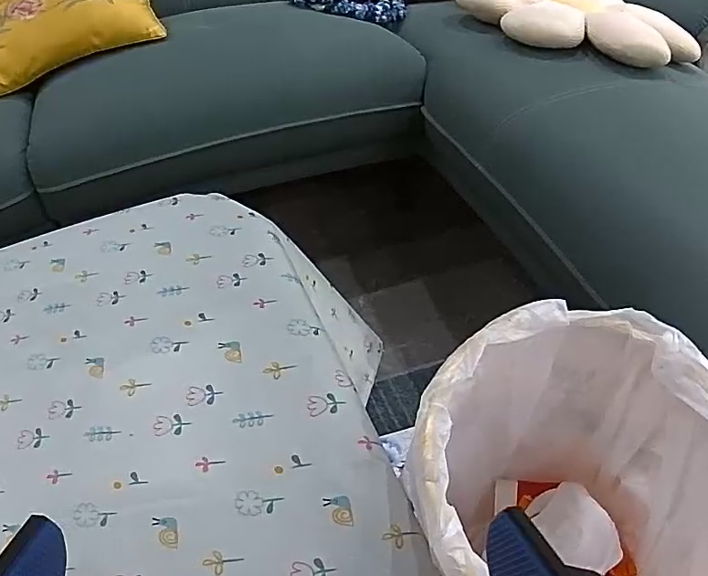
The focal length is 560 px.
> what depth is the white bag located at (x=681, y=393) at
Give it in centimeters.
About 34.7 cm.
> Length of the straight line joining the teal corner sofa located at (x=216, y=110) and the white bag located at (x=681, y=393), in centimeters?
About 75.7 cm.
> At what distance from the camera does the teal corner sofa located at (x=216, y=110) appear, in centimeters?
Roughly 84.7 cm.
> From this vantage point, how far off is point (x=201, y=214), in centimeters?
The depth is 49.3 cm.
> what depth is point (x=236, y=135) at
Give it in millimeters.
Close to 871 mm.
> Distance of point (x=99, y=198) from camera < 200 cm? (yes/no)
yes
